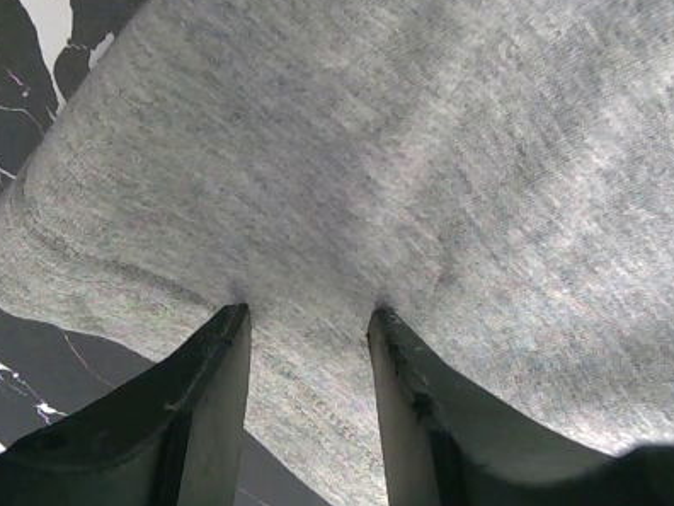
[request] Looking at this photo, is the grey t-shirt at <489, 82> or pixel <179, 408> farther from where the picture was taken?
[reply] the grey t-shirt at <489, 82>
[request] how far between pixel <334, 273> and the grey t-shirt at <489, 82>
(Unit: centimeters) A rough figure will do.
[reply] 5 centimeters
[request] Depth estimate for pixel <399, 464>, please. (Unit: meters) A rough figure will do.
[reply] 0.11 meters
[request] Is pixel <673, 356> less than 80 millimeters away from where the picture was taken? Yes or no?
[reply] no
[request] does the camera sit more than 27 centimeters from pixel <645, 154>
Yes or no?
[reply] no
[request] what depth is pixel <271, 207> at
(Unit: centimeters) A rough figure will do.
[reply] 13 centimeters
